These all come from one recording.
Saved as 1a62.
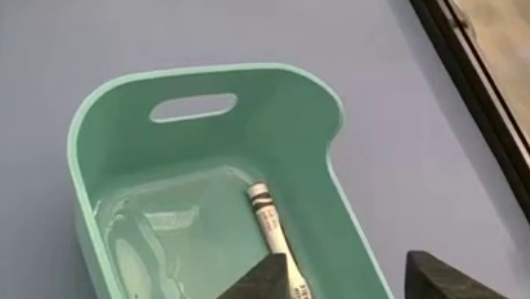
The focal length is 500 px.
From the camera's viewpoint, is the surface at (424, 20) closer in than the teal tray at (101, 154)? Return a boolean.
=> False
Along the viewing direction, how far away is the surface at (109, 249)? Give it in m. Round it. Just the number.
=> 0.19
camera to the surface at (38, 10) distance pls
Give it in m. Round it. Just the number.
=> 0.23
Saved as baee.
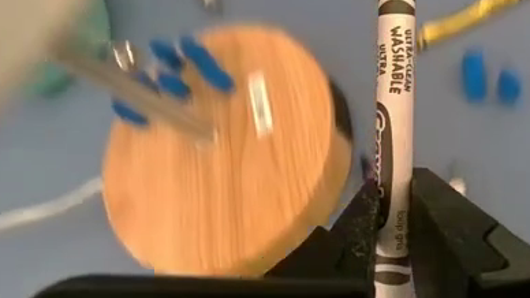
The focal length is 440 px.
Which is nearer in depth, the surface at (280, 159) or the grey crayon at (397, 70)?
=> grey crayon at (397, 70)
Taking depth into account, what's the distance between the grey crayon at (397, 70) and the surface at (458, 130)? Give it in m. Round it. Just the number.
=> 0.13
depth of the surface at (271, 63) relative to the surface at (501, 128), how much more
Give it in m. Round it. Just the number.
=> 0.04
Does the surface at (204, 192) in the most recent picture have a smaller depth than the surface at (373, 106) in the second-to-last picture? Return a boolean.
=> True
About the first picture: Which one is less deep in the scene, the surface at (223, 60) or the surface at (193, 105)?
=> surface at (193, 105)
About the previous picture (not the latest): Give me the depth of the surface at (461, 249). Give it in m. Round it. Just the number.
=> 0.27
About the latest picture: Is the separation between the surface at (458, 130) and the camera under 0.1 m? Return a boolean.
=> False
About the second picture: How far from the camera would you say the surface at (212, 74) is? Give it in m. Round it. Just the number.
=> 0.24
